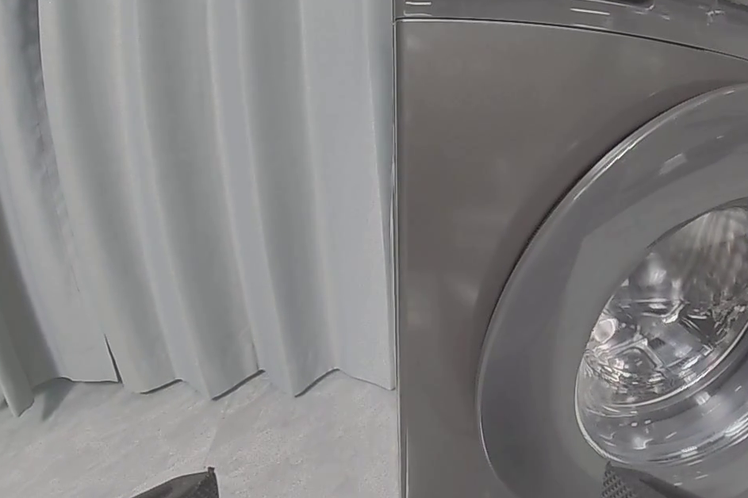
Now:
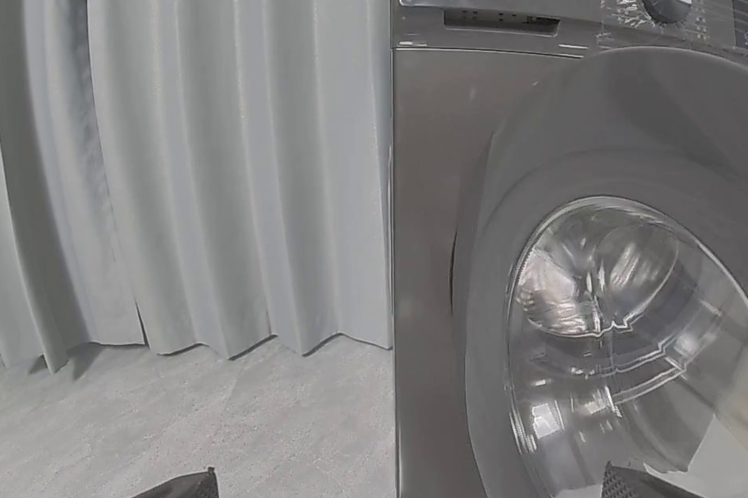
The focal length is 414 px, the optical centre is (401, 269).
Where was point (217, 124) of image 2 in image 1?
[187, 133]
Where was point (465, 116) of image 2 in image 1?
[512, 129]
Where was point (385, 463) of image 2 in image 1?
out of view
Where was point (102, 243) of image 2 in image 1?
[64, 270]
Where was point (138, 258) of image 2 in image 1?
[103, 288]
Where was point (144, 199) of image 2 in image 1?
[107, 221]
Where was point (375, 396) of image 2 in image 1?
[377, 450]
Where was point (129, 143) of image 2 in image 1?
[87, 156]
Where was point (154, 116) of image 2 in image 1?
[115, 124]
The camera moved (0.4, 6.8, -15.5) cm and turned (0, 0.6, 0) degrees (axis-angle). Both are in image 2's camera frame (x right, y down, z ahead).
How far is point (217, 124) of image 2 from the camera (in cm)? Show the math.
In image 1: (187, 133)
Lens distortion: too large to triangulate
Depth ≈ 86.8 cm
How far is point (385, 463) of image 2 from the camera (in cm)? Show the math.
In image 1: out of view, so can't triangulate
Depth ≈ 76.5 cm
